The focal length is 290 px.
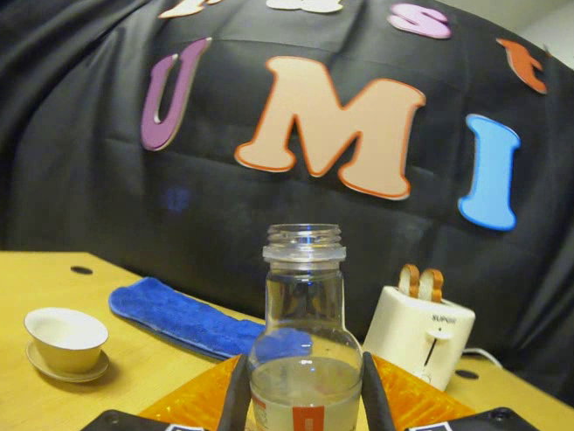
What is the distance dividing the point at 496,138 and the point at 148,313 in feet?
2.651

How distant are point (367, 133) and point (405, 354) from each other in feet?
1.519

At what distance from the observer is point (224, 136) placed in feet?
1.924

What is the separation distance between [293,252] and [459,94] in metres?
0.658

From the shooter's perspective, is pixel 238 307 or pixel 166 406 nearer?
pixel 166 406

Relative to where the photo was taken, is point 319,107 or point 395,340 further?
point 319,107

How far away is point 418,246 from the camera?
0.514 metres

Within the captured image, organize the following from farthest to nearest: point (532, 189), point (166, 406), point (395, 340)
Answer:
1. point (532, 189)
2. point (395, 340)
3. point (166, 406)

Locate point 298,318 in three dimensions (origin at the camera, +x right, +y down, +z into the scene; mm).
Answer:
(4, 51, 113)

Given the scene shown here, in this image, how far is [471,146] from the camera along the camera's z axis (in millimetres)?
501

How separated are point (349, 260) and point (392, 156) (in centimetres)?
25.5

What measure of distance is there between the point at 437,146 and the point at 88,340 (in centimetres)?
67.5

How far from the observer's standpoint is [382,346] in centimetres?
33.1

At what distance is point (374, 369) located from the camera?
0.112 m

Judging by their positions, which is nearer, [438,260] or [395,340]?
[395,340]

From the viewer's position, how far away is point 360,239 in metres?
0.535

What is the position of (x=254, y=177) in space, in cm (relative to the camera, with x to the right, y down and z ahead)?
(-6.7, -8.9, 57.3)

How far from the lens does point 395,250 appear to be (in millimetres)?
523

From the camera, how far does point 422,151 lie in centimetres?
51.8

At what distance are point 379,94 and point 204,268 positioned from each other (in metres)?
0.585

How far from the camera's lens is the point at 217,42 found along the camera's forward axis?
0.607m

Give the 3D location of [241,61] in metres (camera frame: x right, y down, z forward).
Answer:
(-0.118, -0.431, 0.588)

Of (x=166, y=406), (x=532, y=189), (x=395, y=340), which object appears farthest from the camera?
(x=532, y=189)
